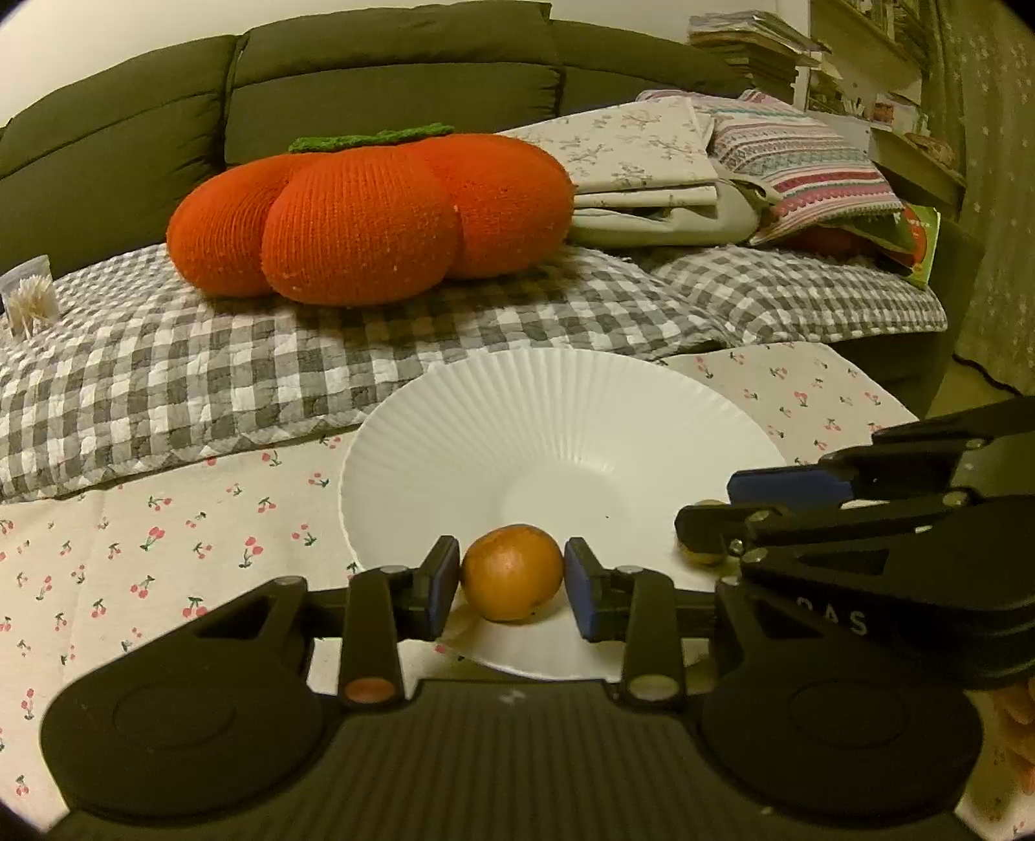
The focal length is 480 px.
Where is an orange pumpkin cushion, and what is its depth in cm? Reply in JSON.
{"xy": [368, 213], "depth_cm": 26.1}
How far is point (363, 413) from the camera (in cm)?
28.9
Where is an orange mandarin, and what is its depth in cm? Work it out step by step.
Location: (511, 572)
Edge pixels: (512, 524), (512, 623)
Size in the image = 623 − 524 = 99 px
Real size ≈ 3.3 cm
Distance = focal length × real size / size in the image = 480 × 3.3 / 99 = 16.0 cm
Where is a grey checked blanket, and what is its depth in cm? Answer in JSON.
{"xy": [194, 362], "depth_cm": 26.7}
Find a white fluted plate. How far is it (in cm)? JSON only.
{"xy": [549, 414], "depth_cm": 28.4}
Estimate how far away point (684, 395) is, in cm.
27.4
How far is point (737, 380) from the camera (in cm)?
34.4
